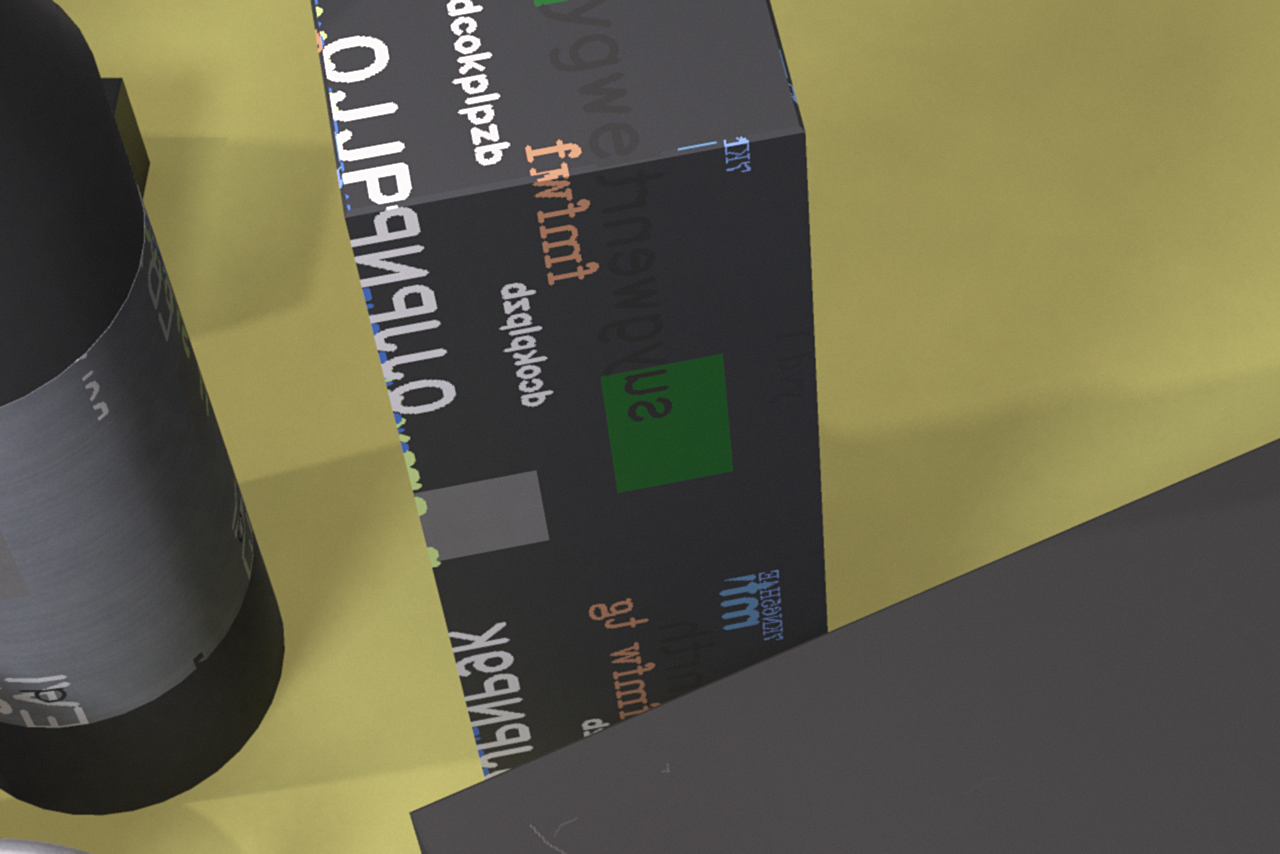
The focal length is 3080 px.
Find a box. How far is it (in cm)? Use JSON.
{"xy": [589, 339], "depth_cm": 52.3}
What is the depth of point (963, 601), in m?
0.59
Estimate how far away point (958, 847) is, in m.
0.56
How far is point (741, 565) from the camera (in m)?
0.59
